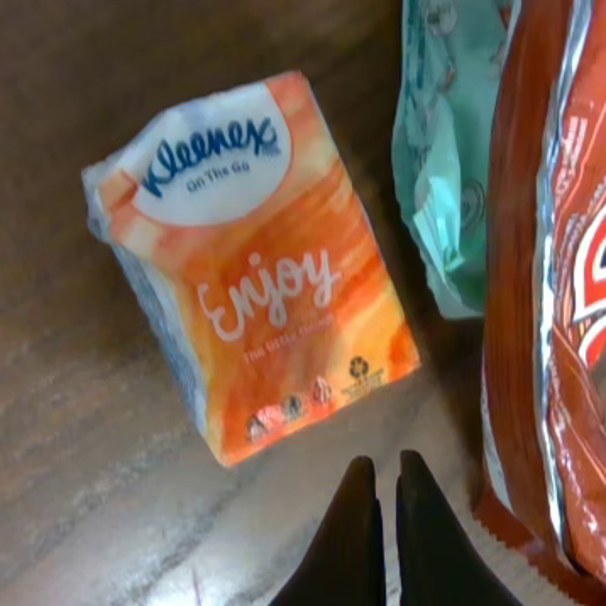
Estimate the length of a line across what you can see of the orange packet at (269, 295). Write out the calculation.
Actual span ≈ 7.2 cm
Opposite edges: (175, 107), (328, 413)
Apparent span = √((328 - 175)² + (413 - 107)²) = 342 px
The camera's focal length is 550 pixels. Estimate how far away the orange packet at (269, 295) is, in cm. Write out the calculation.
Depth = focal length · actual span / apparent span = 550 · 7.2 / 342 = 11.6 cm
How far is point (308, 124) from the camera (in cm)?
12.0
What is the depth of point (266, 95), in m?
0.117
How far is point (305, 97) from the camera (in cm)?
12.1
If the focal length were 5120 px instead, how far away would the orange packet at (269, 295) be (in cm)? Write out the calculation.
Depth = focal length · actual span / apparent span = 5120 · 7.2 / 342 = 107.8 cm
